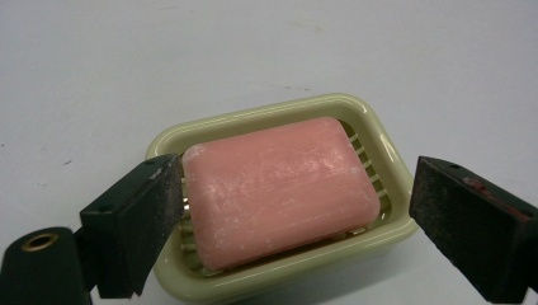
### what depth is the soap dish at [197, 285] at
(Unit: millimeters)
105

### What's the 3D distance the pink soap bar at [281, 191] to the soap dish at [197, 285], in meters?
0.048

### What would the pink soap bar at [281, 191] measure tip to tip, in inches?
2.9

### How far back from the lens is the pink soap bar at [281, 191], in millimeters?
112

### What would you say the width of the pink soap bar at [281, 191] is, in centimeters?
5.1

